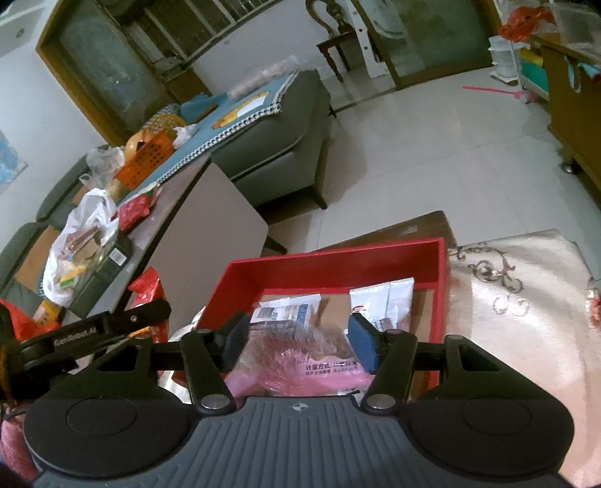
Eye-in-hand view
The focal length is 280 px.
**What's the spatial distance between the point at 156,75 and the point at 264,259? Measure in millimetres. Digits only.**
1987

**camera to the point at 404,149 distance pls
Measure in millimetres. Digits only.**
947

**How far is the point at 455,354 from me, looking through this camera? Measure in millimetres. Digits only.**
73

